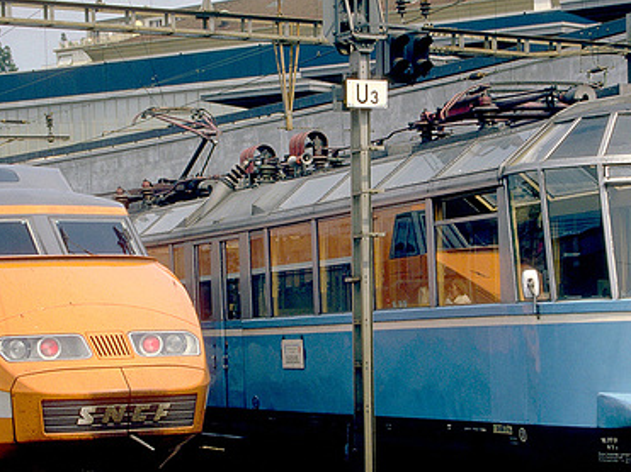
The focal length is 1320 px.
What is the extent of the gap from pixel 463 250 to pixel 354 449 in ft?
6.42

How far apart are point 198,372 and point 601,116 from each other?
3.99 m

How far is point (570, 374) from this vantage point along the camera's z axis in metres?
10.1

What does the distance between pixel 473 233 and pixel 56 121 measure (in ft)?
156

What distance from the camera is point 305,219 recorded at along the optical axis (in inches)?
547

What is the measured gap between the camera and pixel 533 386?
10.4m

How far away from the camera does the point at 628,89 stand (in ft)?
37.6

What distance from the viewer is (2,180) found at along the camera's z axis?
45.2 feet

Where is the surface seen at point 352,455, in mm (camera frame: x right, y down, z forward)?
(324, 1904, 11373)

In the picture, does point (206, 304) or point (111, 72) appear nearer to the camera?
point (206, 304)

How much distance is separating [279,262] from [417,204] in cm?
281

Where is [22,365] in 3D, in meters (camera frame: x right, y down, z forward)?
(-2.28, 1.02, 10.40)

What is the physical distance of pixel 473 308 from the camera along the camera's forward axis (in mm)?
11087

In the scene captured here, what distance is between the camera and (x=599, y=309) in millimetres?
9964

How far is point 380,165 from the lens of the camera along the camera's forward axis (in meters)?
13.5

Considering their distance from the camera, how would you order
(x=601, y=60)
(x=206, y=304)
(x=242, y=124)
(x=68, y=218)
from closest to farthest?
(x=68, y=218) < (x=206, y=304) < (x=601, y=60) < (x=242, y=124)

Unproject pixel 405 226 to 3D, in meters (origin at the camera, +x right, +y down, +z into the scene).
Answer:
(0.84, -0.09, 12.20)

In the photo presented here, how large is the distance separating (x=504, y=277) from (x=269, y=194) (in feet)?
16.7

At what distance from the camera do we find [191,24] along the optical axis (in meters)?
63.4

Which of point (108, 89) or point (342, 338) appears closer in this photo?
point (342, 338)

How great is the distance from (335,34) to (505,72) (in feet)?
63.1

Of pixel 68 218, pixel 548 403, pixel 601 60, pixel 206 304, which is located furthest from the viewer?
pixel 601 60

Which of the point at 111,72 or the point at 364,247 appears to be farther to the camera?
the point at 111,72
